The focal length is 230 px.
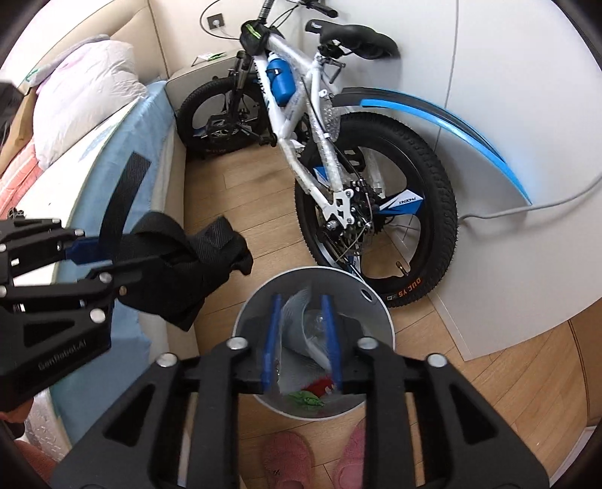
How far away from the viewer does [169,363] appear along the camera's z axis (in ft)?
0.204

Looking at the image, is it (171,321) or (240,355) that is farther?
(171,321)

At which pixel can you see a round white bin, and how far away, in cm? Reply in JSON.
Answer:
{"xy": [380, 312], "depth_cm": 30.9}

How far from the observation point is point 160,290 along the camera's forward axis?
0.134 m

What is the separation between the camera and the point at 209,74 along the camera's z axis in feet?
2.411

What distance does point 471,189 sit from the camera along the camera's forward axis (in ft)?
1.019

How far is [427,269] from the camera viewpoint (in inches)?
14.46

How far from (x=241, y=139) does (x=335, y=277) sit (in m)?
0.931

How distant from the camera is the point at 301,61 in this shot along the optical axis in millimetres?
430

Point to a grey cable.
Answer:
(527,208)

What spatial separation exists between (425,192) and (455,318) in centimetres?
34.9

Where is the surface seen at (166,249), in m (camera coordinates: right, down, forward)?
(-0.090, 0.005, 0.138)

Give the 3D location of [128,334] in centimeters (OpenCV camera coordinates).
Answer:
(-20.7, 11.1, 20.5)

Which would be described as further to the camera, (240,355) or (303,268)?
(303,268)

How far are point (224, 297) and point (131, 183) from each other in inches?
23.32

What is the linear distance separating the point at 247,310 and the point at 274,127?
0.509 m

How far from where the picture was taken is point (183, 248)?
0.490ft

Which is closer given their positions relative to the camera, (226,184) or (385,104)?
(385,104)

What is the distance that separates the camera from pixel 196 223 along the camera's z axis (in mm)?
813
